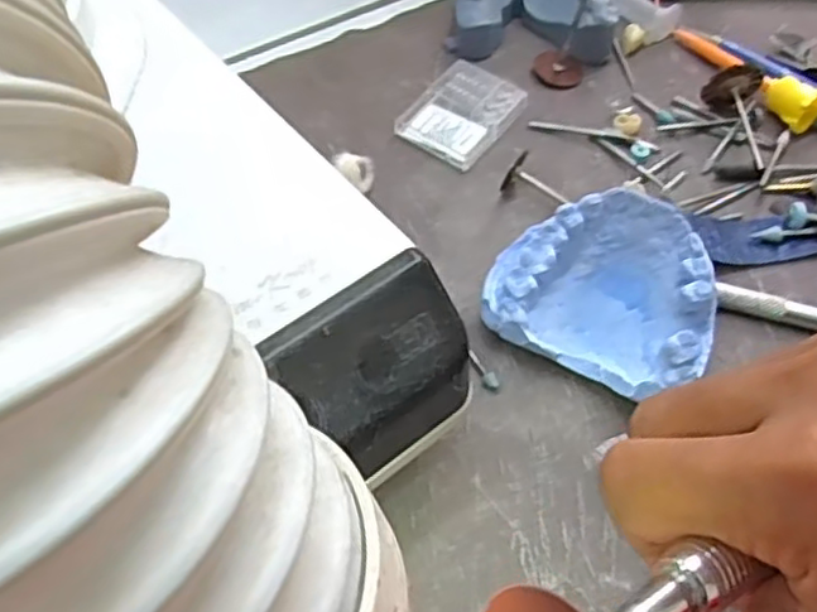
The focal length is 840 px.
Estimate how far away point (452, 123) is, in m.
0.321
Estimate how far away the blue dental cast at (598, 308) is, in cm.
26.1
